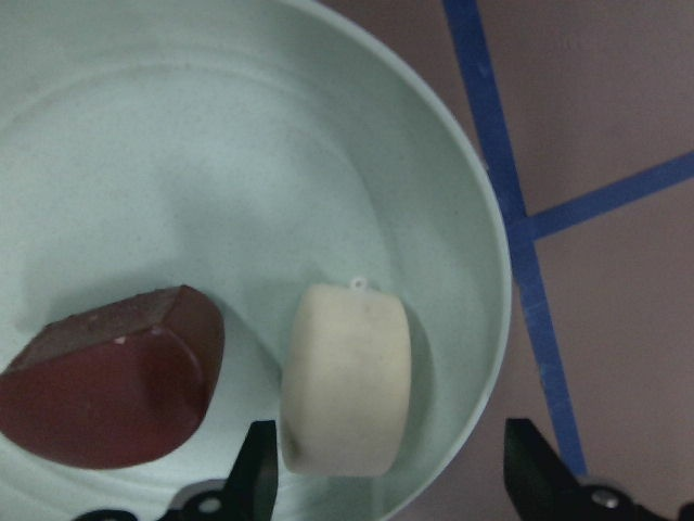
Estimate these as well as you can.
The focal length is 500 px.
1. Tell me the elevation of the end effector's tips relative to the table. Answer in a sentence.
The tool tip's height over the table is 2.6 cm.
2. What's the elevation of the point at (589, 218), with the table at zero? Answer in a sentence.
Measured up from the table, the point at (589, 218) is at 0.0 cm.
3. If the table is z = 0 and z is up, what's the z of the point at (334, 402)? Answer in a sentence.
Relative to the table, the height of the point at (334, 402) is 2.9 cm.
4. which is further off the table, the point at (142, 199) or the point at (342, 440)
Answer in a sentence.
Of the point at (142, 199) and the point at (342, 440), the point at (342, 440) is higher.
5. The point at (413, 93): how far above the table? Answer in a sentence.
The point at (413, 93) is 2.4 cm above the table.
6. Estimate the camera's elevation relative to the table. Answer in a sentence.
The camera is 15.0 cm above the table.
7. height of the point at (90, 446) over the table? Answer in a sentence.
The point at (90, 446) is 3.8 cm above the table.
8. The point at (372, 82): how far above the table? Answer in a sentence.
Relative to the table, the height of the point at (372, 82) is 2.0 cm.
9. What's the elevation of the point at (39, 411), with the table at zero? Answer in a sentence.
Measured up from the table, the point at (39, 411) is at 3.8 cm.
